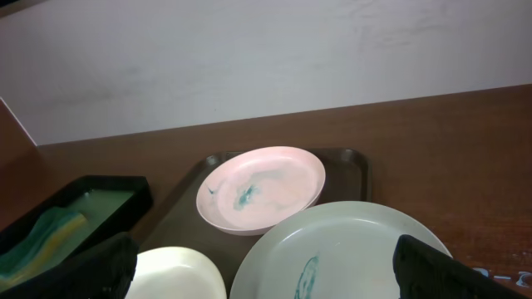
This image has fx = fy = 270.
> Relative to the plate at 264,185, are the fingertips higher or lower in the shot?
lower
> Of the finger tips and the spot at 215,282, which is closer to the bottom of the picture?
the spot at 215,282
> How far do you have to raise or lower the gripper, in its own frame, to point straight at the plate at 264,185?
down by 6.0 inches
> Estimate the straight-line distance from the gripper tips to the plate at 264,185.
12.6 inches
